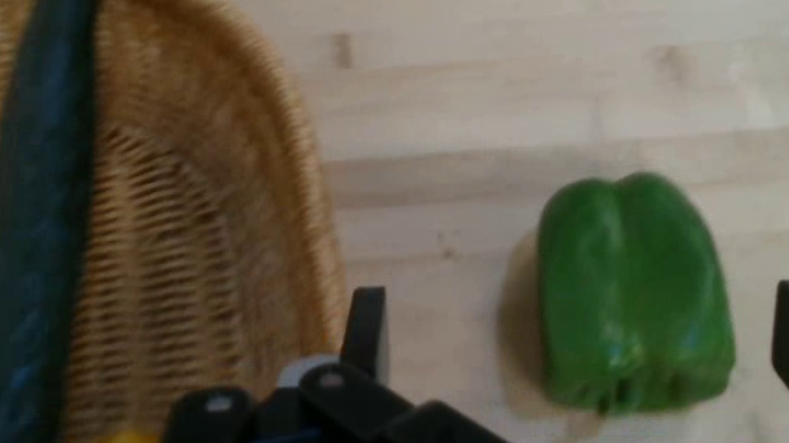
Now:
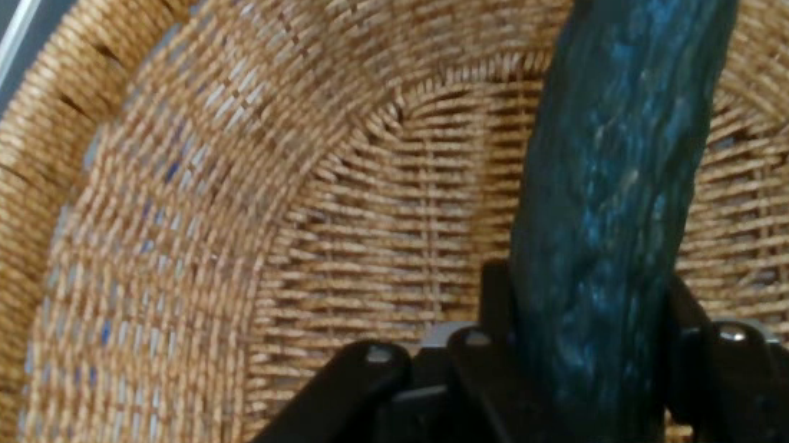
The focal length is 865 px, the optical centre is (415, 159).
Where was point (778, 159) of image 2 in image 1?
[173, 168]
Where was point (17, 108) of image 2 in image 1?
out of view
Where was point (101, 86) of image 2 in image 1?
out of view
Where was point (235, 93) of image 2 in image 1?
out of view
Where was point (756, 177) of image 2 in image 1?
[161, 179]
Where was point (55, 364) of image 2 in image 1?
out of view
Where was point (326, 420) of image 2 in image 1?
on the gripper
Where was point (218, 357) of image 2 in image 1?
out of view
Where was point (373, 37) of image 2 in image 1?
out of view
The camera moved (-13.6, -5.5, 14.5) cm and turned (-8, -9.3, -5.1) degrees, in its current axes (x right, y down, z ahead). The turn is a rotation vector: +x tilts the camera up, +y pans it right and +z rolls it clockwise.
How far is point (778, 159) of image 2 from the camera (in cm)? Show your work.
Same point in image 1: (173, 168)
Lens distortion: small
Without the rotation = (173, 168) rotated by (8, 9.3, 5.1) degrees = (323, 33)
Parallax in x = 323 - 778 = -455 px
Pixels from centre = 323 - 415 = -92 px
Depth = (focal length × move right - pixels from centre × move ahead) / parallax = (865 × (-13.6) - (-92) × 14.5) / (-455) = (-11764 - (-1334)) / (-455) = -10430 / (-455) = 22.9 cm
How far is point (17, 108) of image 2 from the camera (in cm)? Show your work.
Same point in image 1: out of view, so can't triangulate
Depth by eye ≈ 19.8 cm
